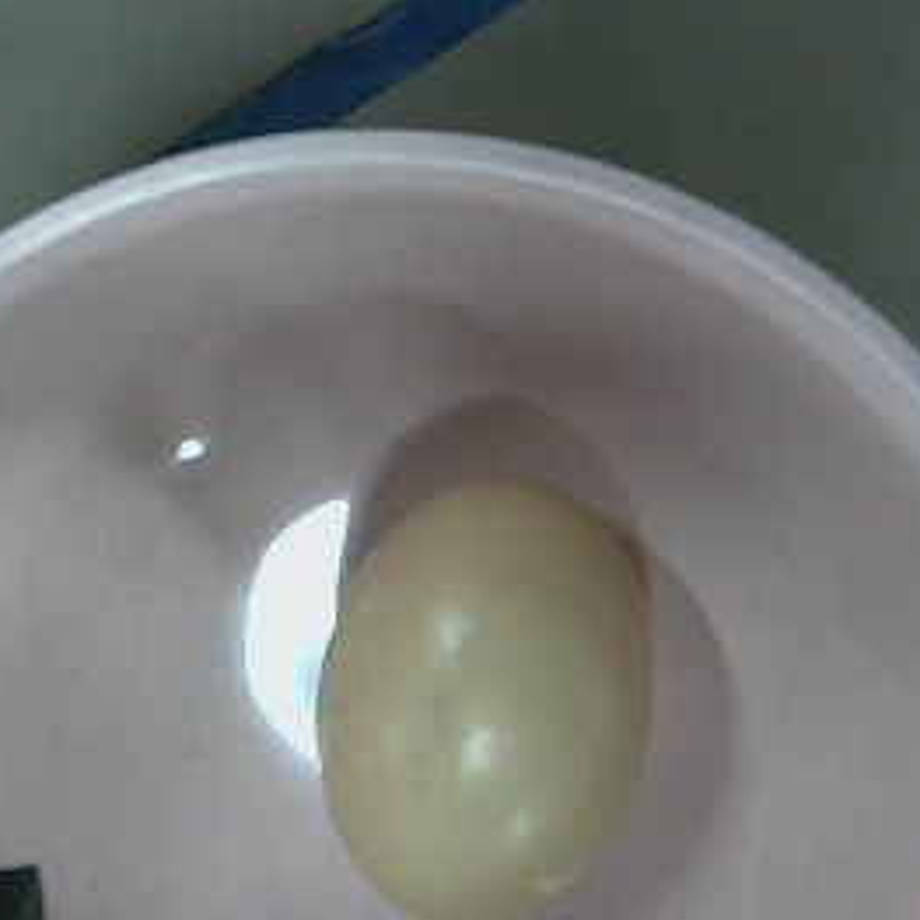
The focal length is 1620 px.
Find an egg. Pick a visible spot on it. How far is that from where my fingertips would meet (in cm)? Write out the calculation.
Where the fingertips would meet: at (484, 918), depth ≈ 16.0 cm
Egg: at (484, 680), depth ≈ 19.2 cm
Ahead = object depth - fingertip depth = 19.2 - 16.0 = 3.2 cm
Right of the fingertips ≈ 0.2 cm
Down from the fingertips ≈ -1.7 cm
Total distance = sqrt(ahead^2 + right^2 + down^2) = sqrt(3.2^2 + 0.2^2 + (-1.7)^2) = 3.6 cm
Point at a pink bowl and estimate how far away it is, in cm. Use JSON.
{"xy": [19, 603], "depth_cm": 21.1}
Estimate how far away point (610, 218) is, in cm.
16.1
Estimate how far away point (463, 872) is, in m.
0.194
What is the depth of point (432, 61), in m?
0.223
